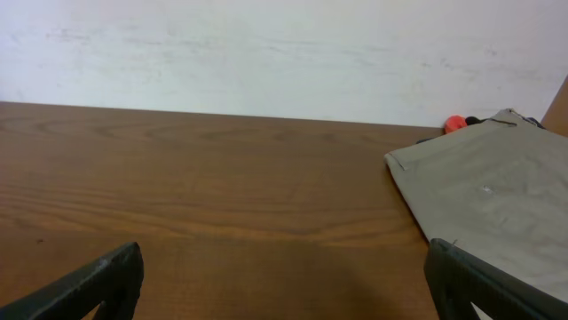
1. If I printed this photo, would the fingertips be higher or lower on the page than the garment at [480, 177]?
lower
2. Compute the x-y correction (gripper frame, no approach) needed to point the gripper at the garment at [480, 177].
right: 11 in / down: 5 in
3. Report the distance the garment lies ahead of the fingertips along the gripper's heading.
about 11 in
